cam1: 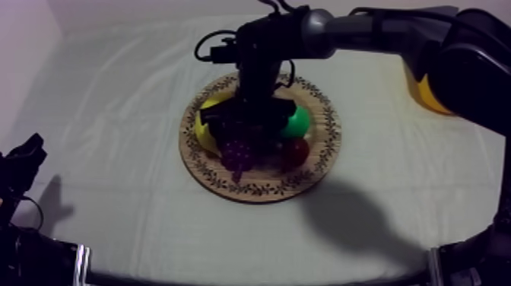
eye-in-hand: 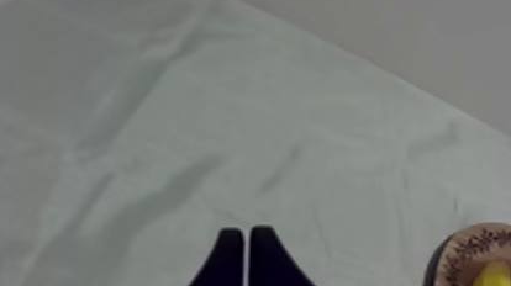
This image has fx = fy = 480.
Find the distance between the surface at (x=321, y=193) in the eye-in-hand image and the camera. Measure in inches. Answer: 17.1 in
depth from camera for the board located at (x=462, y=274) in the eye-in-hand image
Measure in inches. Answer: 15.8 in
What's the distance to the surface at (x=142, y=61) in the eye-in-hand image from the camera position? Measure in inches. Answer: 19.2 in
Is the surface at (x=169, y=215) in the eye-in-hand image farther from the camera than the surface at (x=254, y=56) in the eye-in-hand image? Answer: no
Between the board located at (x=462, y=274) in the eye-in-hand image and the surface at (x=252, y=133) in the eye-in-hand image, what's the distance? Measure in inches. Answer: 9.6 in
